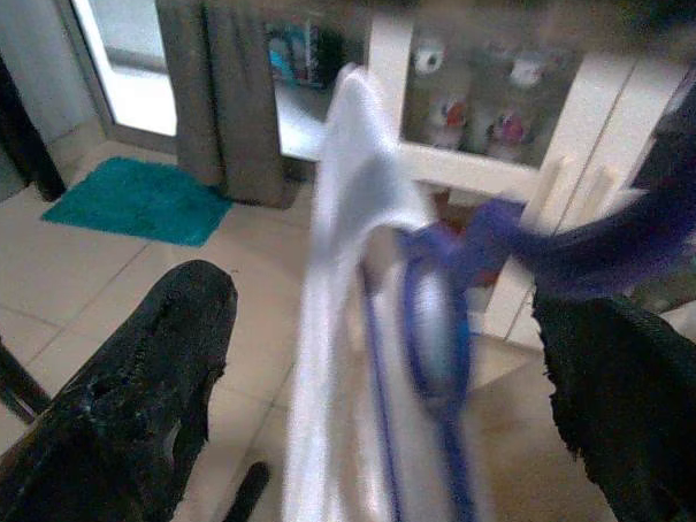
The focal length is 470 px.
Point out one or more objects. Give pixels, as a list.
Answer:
- blurred purple hanger [435,322]

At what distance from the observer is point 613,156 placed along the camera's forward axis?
2.203 ft

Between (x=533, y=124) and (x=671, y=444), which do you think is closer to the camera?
(x=671, y=444)

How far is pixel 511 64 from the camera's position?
740 mm

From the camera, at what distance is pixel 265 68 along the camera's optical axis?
102.4 centimetres

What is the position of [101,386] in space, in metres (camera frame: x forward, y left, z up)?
(0.062, 0.033, -0.017)

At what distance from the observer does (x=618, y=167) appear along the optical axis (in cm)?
67.9

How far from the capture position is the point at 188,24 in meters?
0.971

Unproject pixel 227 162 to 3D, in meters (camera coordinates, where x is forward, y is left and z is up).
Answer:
(1.195, 0.311, 0.254)

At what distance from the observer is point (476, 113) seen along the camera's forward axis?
81.6 cm

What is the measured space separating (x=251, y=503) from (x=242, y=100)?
2.744 ft

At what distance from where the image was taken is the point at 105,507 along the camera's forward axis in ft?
0.203

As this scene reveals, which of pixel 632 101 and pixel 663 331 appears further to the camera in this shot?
pixel 632 101

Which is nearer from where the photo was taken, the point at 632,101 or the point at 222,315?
the point at 222,315

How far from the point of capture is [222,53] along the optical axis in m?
0.994

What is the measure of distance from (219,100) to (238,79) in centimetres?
8.2

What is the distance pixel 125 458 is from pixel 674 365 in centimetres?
7.7

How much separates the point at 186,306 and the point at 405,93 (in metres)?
0.711
